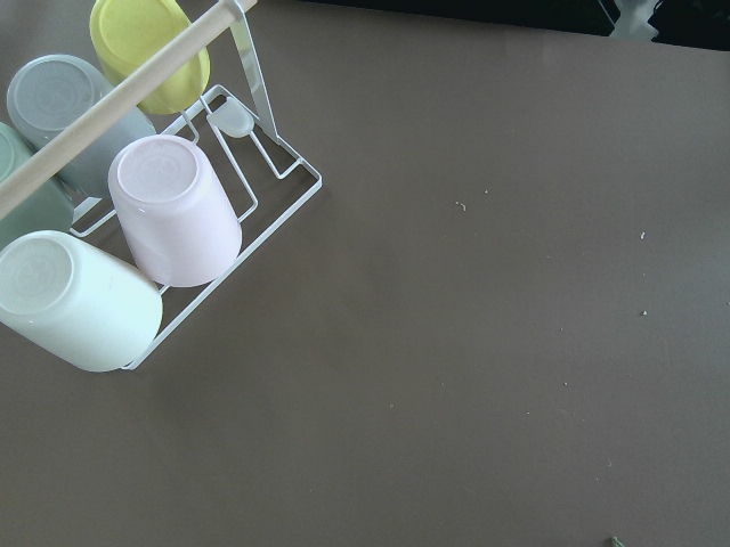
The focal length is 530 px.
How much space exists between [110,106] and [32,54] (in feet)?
0.893

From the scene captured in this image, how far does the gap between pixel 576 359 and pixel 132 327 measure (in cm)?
35.1

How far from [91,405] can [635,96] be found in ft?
1.848

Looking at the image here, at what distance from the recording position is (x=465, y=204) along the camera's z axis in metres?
0.480

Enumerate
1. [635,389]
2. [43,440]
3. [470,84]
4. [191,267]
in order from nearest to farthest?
[191,267]
[43,440]
[635,389]
[470,84]

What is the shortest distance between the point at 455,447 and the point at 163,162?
1.011 ft

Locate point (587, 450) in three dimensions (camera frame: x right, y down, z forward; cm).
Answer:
(18.4, 14.5, 43.9)

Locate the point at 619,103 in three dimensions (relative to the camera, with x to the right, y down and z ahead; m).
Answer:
(0.245, -0.167, 0.510)

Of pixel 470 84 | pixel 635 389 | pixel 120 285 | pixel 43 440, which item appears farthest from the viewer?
pixel 470 84

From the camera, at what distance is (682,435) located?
446 mm

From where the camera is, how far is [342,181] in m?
0.478

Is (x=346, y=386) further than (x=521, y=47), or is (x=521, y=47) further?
(x=521, y=47)

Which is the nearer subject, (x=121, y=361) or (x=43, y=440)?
(x=121, y=361)

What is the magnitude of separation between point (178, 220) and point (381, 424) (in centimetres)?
23.4

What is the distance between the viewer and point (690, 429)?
44.8cm

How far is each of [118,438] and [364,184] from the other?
0.295 m

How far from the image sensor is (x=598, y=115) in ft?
1.662

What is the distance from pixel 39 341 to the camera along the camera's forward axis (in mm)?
299

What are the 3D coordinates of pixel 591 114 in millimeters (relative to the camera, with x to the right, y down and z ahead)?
(216, -155, 507)

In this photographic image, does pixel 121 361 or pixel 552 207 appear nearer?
pixel 121 361

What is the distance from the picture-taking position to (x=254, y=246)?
45.8 centimetres

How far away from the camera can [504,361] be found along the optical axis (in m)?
0.451

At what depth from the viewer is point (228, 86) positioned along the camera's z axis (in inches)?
19.39
